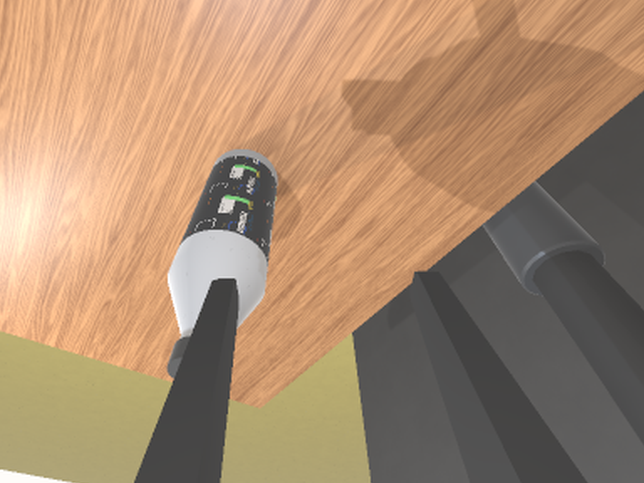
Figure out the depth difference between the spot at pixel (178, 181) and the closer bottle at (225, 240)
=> 12.1 cm
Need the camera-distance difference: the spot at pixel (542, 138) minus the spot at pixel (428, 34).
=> 6.4 cm
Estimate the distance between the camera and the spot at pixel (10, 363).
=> 209.2 cm
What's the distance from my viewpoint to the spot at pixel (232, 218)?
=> 24.9 cm
